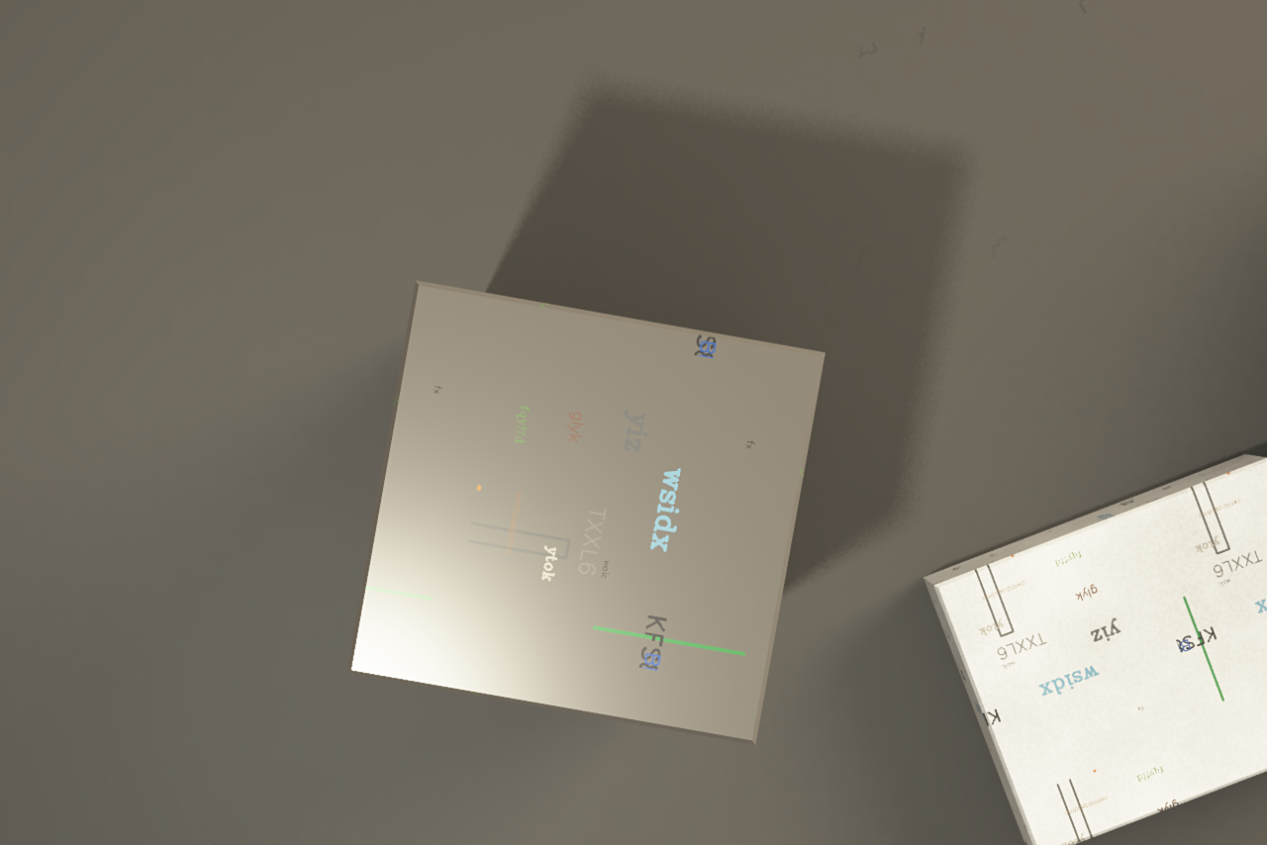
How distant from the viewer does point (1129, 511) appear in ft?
2.277

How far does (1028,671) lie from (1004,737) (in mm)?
17

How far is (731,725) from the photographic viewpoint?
511mm

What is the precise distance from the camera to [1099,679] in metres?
0.694

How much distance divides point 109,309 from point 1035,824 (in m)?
0.258

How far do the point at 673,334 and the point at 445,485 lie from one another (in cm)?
4.8

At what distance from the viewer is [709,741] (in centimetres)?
72.2

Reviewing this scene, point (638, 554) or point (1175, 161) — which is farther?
point (1175, 161)

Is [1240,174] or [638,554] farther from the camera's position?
[1240,174]

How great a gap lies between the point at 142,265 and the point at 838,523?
7.20 inches

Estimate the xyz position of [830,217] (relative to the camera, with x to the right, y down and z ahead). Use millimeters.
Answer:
(49, -51, 719)

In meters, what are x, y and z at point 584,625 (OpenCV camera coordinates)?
(-0.009, 0.036, 0.510)

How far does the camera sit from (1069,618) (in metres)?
0.694

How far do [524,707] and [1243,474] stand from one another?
0.602 feet

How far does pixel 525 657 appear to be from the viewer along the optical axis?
1.674ft

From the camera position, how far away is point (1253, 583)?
69.4 cm

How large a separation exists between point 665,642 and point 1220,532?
0.227 meters

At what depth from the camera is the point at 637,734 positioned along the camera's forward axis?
28.42 inches

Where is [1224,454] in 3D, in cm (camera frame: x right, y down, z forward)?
(14.6, 0.8, 72.0)

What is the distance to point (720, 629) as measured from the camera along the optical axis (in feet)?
1.674
